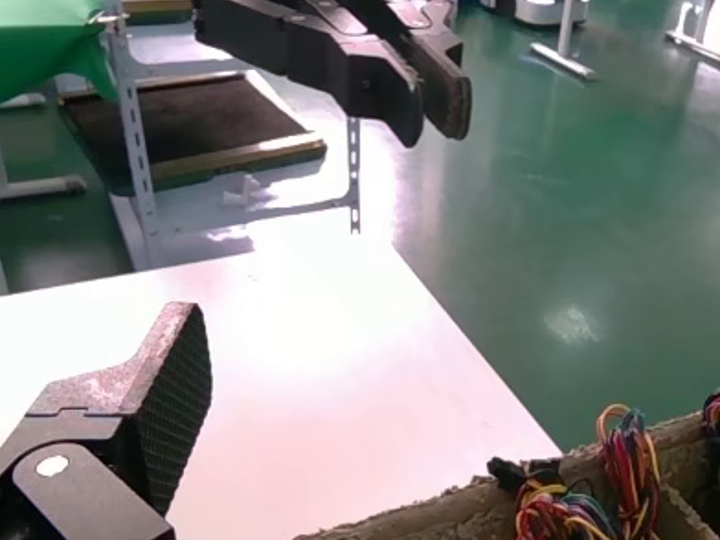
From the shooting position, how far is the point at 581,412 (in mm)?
1672

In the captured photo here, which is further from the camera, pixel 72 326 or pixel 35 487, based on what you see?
pixel 72 326

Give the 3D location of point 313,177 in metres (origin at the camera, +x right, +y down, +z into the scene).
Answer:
(-0.108, -0.222, 1.940)

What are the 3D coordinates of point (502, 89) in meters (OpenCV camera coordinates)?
(0.581, -0.733, 3.222)

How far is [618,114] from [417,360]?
2416 mm

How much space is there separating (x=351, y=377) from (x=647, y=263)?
150.4 centimetres

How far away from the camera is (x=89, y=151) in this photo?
5.721 feet

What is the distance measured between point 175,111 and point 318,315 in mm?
1208

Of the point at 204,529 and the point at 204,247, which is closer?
the point at 204,529

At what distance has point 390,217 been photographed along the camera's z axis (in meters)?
2.372

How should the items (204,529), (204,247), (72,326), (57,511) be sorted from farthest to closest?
(204,247)
(72,326)
(204,529)
(57,511)

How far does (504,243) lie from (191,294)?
138.5cm

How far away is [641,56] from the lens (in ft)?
11.642

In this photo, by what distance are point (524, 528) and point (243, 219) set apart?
4.798 ft

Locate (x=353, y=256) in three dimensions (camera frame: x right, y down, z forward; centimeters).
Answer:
(-0.6, -1.8, 106.8)

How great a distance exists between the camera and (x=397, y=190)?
251.4cm

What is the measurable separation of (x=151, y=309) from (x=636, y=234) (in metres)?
1.672

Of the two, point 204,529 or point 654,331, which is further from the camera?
point 654,331

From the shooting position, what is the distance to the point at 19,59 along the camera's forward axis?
135.7cm

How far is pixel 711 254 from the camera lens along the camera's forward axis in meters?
2.177

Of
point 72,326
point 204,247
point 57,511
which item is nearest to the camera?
point 57,511

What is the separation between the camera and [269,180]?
6.159 feet

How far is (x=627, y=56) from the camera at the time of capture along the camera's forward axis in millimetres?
3547
